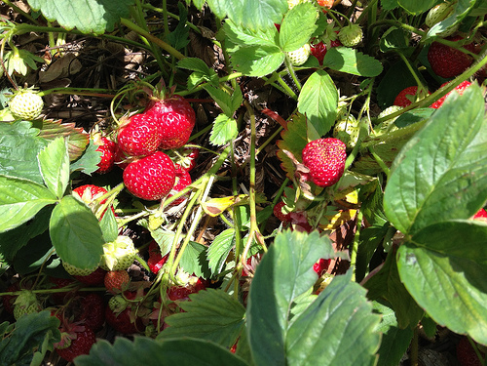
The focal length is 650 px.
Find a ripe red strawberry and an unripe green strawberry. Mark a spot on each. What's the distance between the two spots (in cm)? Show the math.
Ripe red strawberry: at (172, 120), depth ≈ 41.3 cm
Unripe green strawberry: at (118, 254), depth ≈ 40.5 cm
Offset across the image ≈ 9.1 cm
Depth offset = 41.3 - 40.5 = 0.8 cm
Total distance = sqrt(offset across the image^2 + depth offset^2) = sqrt(9.1^2 + 0.8^2) = 9.1 cm
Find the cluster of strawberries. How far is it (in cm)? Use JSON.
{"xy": [150, 147], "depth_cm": 40.7}
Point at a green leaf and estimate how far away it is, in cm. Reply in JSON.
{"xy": [207, 318], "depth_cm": 35.1}
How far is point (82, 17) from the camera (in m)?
0.38
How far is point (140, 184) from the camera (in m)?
0.40
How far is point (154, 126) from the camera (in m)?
0.41
